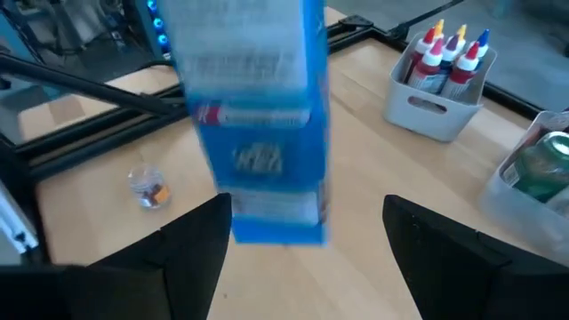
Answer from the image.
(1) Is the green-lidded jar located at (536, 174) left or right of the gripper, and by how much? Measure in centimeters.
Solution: Looks like 28.0 centimetres to the right.
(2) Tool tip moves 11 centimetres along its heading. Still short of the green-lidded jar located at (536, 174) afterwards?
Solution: yes
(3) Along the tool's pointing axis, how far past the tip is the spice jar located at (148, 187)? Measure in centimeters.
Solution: Approx. 22.9 centimetres.
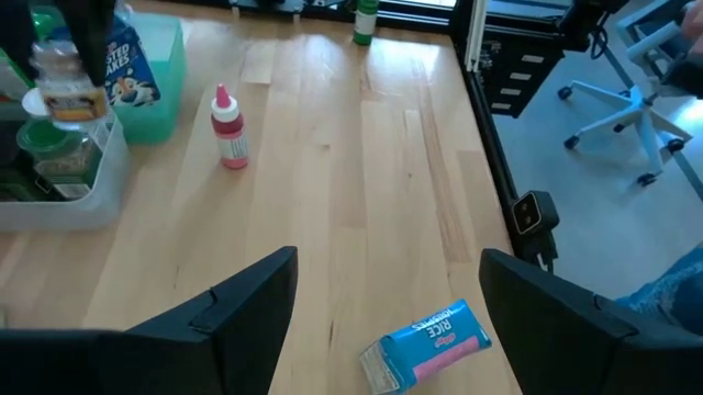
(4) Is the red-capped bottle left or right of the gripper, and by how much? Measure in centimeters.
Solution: Looks like 15.0 centimetres to the left.
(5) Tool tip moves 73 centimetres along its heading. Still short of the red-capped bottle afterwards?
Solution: no
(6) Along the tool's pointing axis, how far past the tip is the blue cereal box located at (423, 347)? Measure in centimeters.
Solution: Approx. 10.1 centimetres.
